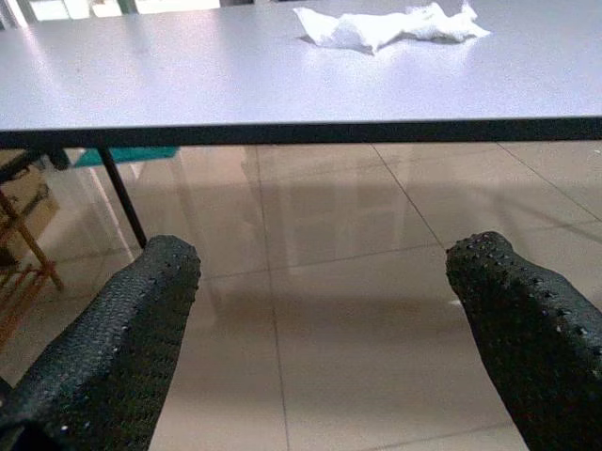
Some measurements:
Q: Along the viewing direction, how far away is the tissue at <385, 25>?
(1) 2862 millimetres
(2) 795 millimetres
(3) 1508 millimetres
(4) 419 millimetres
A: 4
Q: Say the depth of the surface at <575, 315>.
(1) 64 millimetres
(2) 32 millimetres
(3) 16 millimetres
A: 1
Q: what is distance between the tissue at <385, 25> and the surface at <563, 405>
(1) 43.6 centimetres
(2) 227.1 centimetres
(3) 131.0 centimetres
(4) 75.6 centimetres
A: 1
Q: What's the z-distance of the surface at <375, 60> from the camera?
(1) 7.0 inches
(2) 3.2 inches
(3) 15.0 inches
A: 3
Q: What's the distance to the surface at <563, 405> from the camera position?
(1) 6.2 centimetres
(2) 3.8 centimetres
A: 1
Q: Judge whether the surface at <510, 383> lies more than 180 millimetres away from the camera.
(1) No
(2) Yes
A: 1
